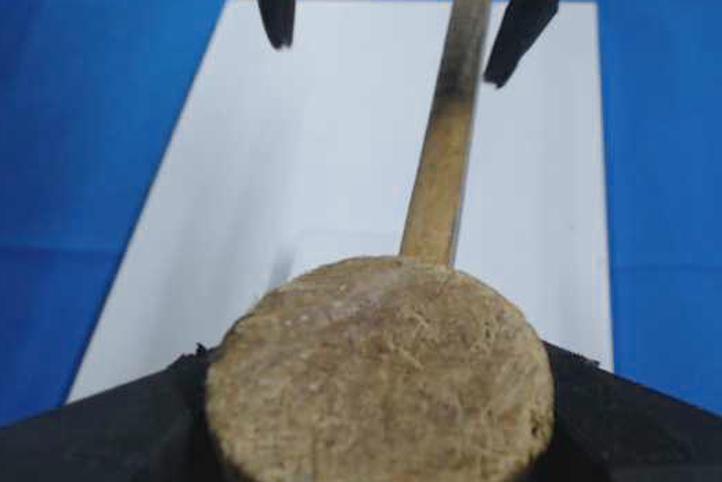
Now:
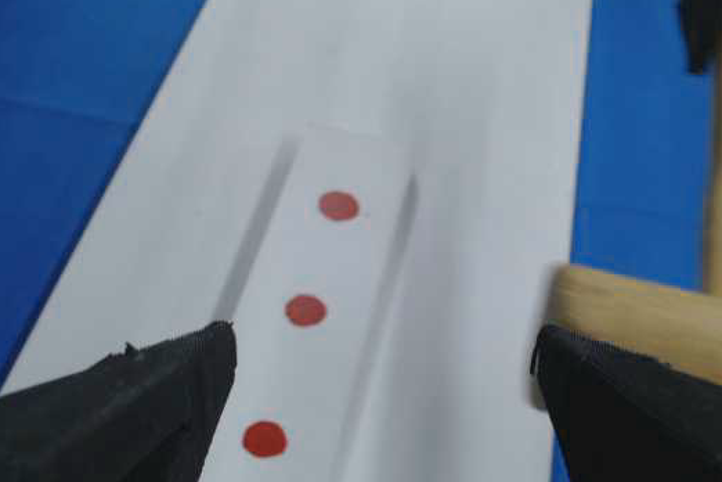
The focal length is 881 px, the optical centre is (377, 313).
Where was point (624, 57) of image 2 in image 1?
[638, 94]
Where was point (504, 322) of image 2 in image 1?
hidden
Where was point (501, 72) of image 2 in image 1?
[504, 134]
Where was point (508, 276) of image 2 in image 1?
hidden
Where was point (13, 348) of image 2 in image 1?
out of view
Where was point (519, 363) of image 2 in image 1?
hidden
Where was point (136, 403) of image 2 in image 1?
on the gripper
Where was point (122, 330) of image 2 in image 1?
out of view
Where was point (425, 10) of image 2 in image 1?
[414, 78]
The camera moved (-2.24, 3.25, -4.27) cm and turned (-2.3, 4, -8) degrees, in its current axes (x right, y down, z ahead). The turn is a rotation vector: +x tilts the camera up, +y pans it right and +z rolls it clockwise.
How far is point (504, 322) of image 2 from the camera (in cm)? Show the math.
Match in image 1: hidden, so can't triangulate
Estimated depth ≈ 39.5 cm
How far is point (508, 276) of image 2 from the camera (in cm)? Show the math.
Match in image 1: hidden, so can't triangulate
Estimated depth ≈ 41.0 cm
